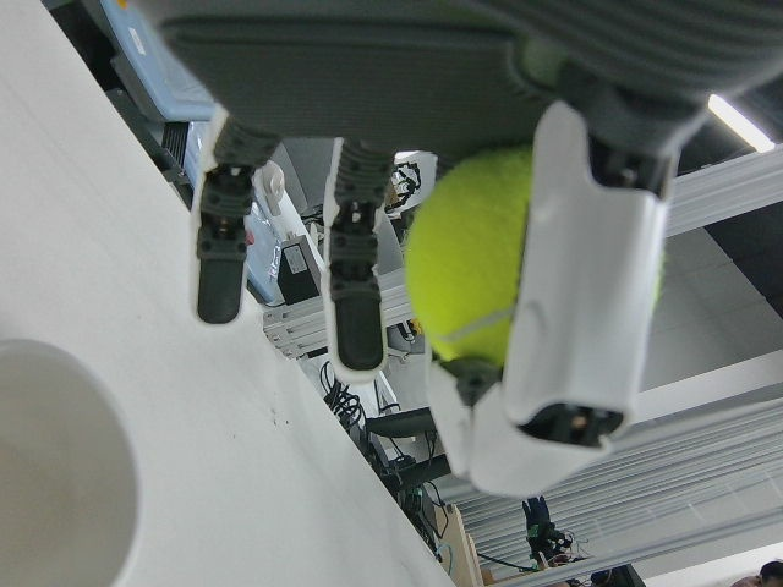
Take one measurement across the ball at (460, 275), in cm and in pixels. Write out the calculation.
Actual size ≈ 3.9 cm
Endpoints: (450, 359), (476, 155)
Apparent size = √((476 - 450)² + (359 - 155)²) = 206 px
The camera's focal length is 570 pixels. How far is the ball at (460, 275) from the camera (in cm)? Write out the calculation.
Depth = focal length × actual size / apparent size = 570 × 3.9 / 206 = 10.8 cm
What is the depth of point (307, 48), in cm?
8.1
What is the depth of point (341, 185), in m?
0.187
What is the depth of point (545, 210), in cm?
7.7
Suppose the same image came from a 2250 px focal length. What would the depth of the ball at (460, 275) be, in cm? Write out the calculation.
Depth = focal length × actual size / apparent size = 2250 × 3.9 / 206 = 42.6 cm
